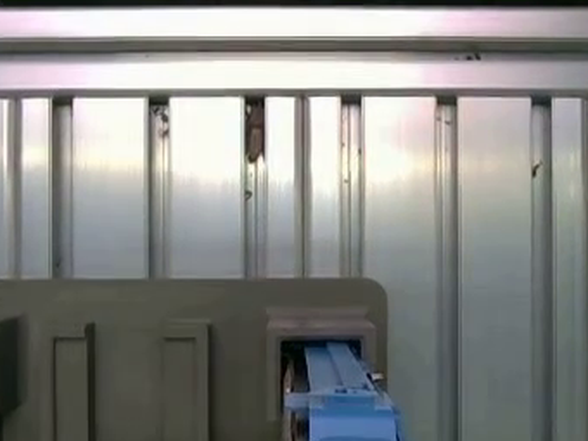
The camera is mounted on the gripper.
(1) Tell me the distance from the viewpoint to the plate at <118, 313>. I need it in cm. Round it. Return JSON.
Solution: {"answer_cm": 27}
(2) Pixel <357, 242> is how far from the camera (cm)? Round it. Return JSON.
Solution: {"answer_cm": 29}
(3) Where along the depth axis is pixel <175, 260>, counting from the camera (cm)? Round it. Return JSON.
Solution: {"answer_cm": 29}
